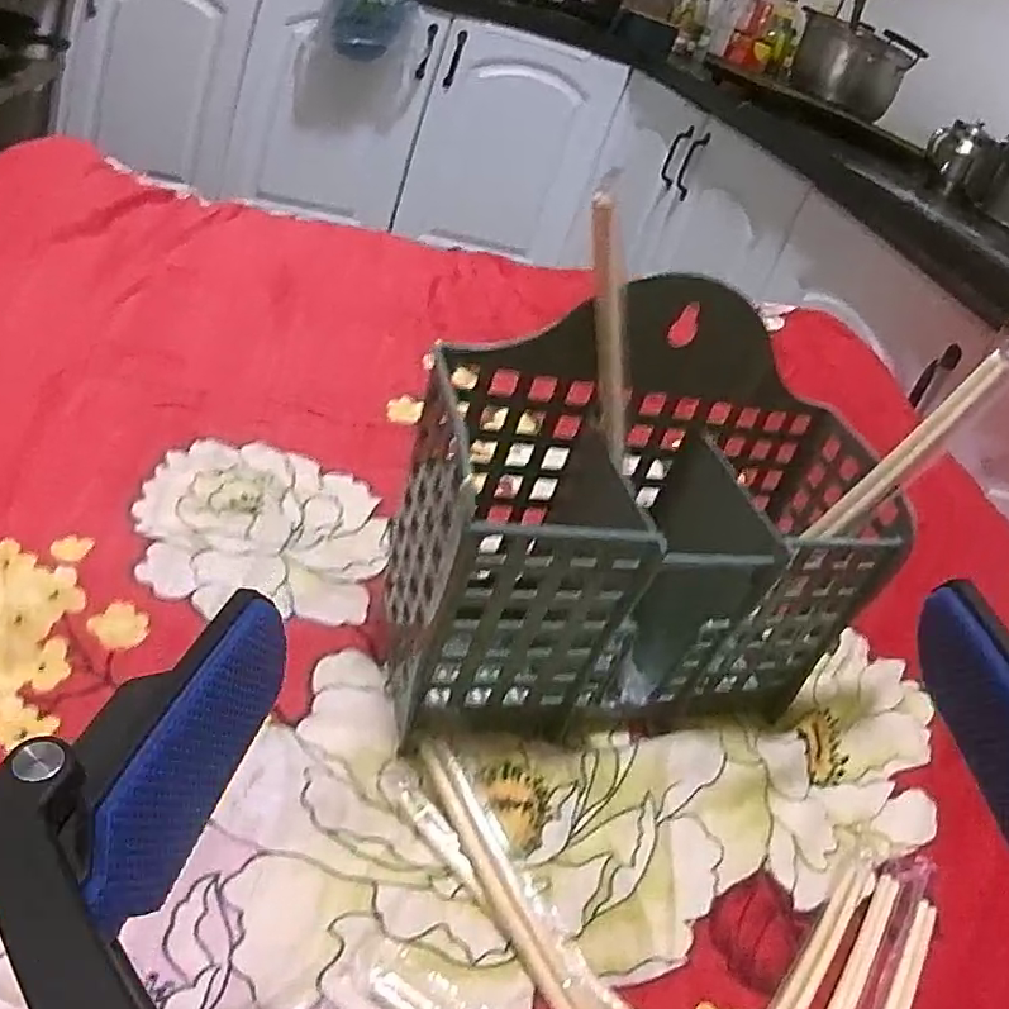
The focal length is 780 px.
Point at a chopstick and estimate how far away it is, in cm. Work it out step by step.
Position in the image: (608, 270)
Edge pixels: (604, 191), (618, 465)
Size in the image = √((618 - 604)² + (465 - 191)²) = 274 px
True size ≈ 9.2 cm
Distance from the camera = focal length · true size / size in the image = 780 · 9.2 / 274 = 26.2 cm
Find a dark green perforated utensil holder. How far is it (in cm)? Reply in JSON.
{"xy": [560, 590], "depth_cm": 23.2}
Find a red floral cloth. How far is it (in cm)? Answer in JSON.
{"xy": [67, 322], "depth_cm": 36.0}
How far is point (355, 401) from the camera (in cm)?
40.0
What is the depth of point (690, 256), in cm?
126.4
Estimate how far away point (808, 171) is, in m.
0.95
